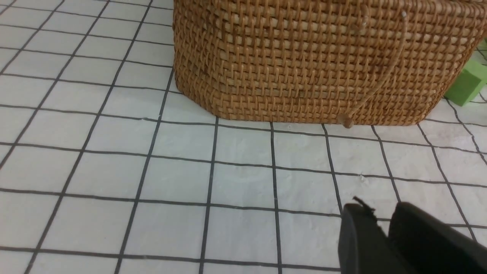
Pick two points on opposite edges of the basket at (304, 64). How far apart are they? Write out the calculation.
Physical span ≈ 25.1 cm
Edge pixels: (173, 63), (465, 63)
Apparent span = 465 - 173 = 292 px
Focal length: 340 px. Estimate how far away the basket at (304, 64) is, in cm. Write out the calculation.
Distance from the camera = focal length × physical span / apparent span = 340 × 25.1 / 292 = 29.2 cm
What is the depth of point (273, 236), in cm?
23.2
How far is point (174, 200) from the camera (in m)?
0.24
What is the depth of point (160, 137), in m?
0.28
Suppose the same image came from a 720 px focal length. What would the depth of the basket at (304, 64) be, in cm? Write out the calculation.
Distance from the camera = focal length × physical span / apparent span = 720 × 25.1 / 292 = 61.9 cm
